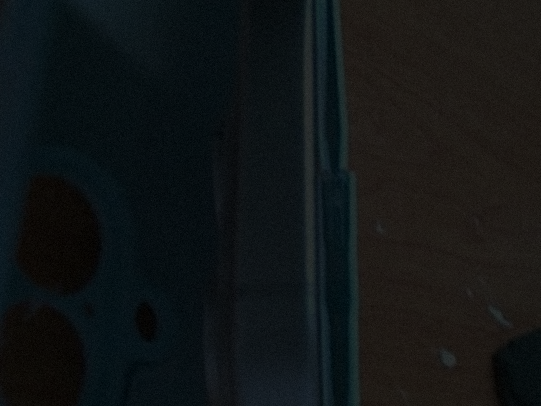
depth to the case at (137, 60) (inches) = 5.0
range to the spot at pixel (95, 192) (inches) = 4.5
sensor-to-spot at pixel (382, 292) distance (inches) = 5.9
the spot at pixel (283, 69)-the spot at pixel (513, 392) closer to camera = spot at pixel (283, 69)
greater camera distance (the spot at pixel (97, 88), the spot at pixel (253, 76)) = spot at pixel (97, 88)
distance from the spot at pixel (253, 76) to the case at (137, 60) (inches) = 2.4
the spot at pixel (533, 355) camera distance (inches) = 6.5
